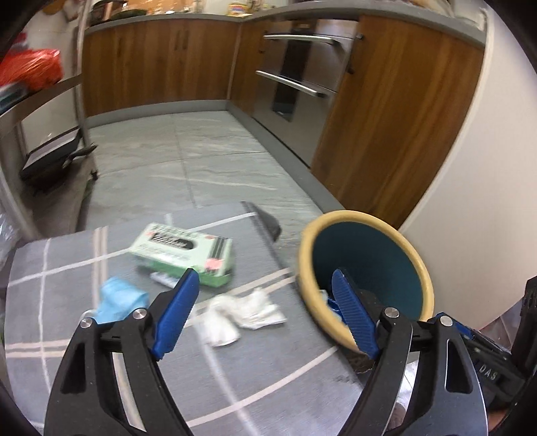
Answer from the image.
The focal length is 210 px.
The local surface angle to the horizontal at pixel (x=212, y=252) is 11°.
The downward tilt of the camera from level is 44°.
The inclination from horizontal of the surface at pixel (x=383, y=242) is 79°.
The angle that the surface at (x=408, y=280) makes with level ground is 84°.
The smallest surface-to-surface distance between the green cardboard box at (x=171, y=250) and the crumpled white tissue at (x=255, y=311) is 13 mm.
